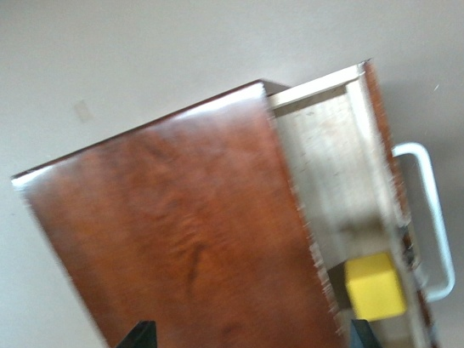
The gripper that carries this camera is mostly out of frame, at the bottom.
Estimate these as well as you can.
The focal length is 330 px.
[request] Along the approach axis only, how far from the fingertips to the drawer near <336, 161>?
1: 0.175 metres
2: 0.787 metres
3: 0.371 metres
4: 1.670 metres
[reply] 1
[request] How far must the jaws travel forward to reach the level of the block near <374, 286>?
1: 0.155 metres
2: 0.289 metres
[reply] 1
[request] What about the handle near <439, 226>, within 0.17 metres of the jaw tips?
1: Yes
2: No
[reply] 2
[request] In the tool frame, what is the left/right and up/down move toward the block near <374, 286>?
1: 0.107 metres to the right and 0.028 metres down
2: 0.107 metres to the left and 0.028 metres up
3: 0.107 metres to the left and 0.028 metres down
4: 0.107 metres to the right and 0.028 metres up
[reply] 1
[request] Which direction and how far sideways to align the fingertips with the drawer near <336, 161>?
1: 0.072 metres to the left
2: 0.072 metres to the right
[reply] 2
